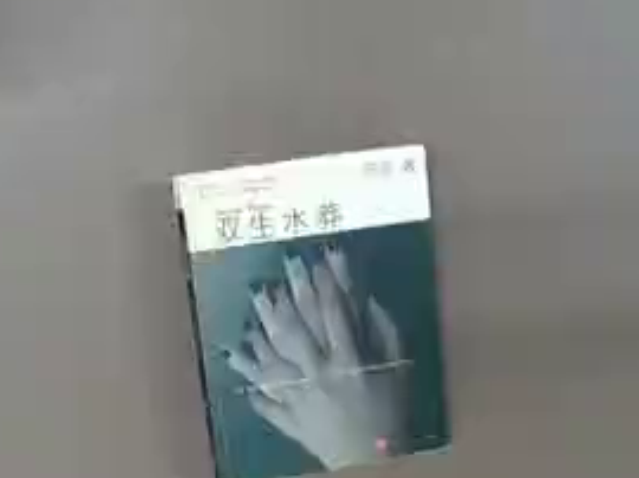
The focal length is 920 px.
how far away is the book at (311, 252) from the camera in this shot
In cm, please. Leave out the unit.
60.0

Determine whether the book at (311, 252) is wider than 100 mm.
Yes.

